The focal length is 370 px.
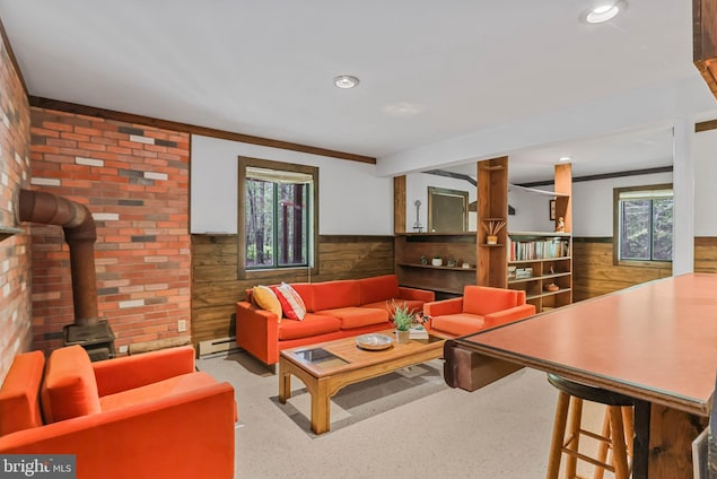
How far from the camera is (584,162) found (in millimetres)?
5466

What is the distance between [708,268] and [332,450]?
10.5 feet

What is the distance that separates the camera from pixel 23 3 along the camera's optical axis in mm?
1888

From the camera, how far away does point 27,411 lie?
1396mm

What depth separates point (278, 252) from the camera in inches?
188

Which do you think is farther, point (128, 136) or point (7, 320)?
point (128, 136)

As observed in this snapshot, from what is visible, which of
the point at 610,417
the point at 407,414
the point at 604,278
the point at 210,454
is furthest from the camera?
the point at 604,278

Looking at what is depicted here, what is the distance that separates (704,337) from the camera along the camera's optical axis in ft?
2.54

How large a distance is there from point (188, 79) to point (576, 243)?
21.5ft

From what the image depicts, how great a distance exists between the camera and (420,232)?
558 cm

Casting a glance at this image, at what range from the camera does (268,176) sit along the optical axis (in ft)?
14.8

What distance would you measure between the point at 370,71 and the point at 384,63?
5.8 inches

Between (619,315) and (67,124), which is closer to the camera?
(619,315)

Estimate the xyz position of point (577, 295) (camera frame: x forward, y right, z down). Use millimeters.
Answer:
(6551, 3862, 984)

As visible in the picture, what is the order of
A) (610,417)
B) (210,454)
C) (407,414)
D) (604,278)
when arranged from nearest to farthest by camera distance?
(610,417), (210,454), (407,414), (604,278)

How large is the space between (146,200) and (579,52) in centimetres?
381

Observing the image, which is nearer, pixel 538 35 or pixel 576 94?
pixel 538 35

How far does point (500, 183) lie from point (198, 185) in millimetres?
3496

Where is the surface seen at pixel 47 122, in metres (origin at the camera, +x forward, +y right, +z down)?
(3.20, -2.67, -1.01)

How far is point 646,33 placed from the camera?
213 centimetres

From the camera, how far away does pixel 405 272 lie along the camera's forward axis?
18.8 ft

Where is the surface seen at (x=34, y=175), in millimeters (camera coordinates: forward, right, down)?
(3136, -2731, -538)

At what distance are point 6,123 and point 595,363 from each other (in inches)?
118
